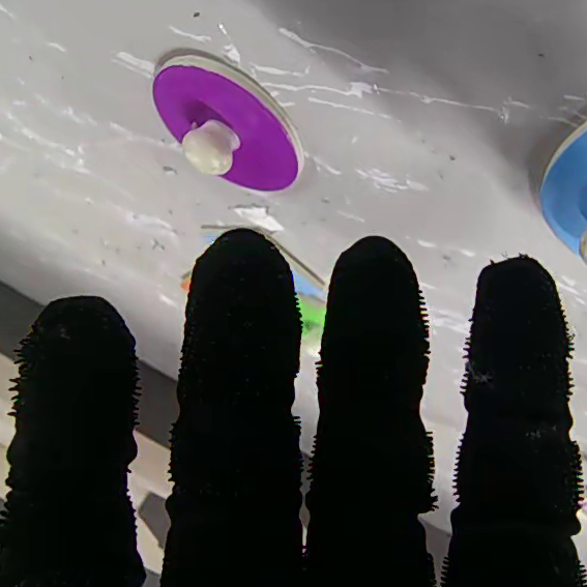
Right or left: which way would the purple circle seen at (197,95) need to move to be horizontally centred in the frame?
right

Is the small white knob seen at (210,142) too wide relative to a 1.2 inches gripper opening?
no

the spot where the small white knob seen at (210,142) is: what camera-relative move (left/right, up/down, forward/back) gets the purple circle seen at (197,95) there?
right: 0.1 inches, down: 0.4 inches and forward: 0.1 inches

